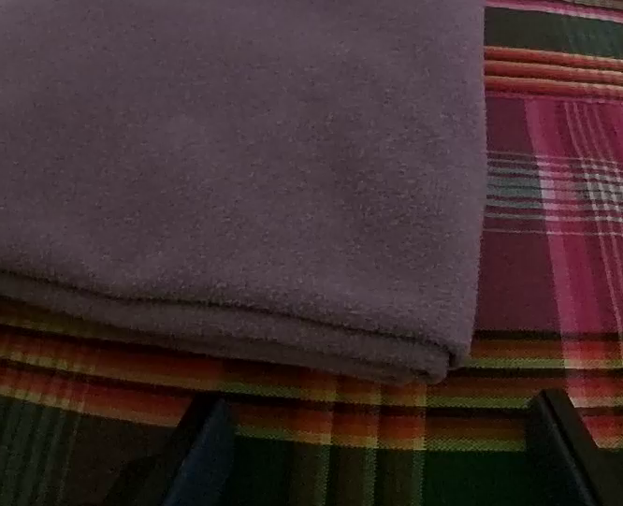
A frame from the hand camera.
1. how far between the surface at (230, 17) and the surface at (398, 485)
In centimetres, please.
Around 13.4 cm.
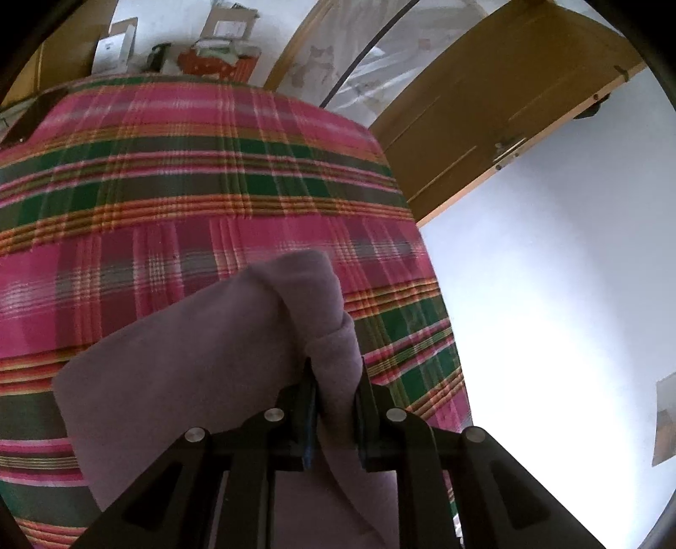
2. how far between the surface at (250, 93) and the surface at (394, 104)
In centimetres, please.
Around 150.7 cm.
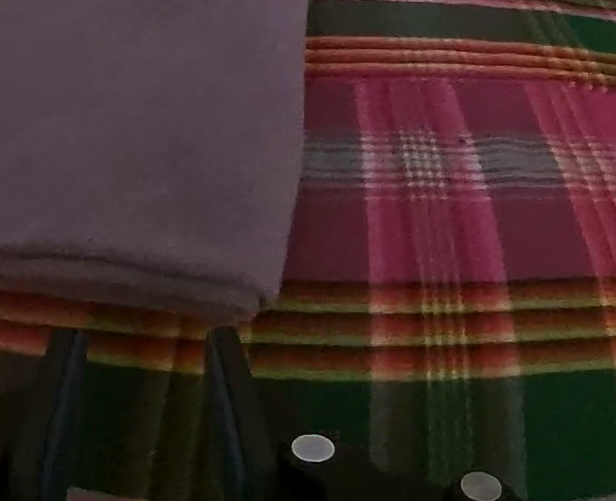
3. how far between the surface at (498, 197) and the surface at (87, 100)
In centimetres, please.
Around 13.9 cm.
